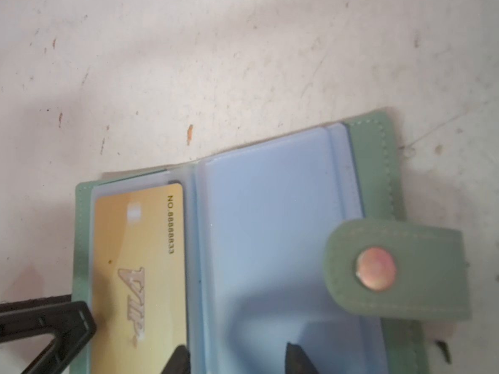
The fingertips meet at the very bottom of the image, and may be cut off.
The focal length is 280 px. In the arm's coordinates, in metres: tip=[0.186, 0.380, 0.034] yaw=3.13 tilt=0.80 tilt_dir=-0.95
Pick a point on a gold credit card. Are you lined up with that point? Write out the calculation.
Gold credit card: pixel (135, 253)
Where the gripper would land, going straight down: (250, 347)
Error right in the picture: about -0.058 m
Error up in the picture: about 0.032 m
Picture right, in the arm's axes = (cos(yaw), sin(yaw)) = (cos(3.13), sin(3.13)) = (-1.000, 0.012)
Picture up, in the arm's axes = (-sin(yaw), cos(yaw)) = (-0.012, -1.000)
Move = error right * picture right + error up * picture up = -0.058 * (-1.000, 0.012) + 0.032 * (-0.012, -1.000) = (0.058, -0.033) m
Target = tip + move = (0.186, 0.380) + (0.058, -0.033) = (0.244, 0.347) m
Length of the move = sqrt(0.058^2 + (-0.033)^2) = 0.067 m
Lined up (within 0.02 m)? 0.067 >= 0.02, so no
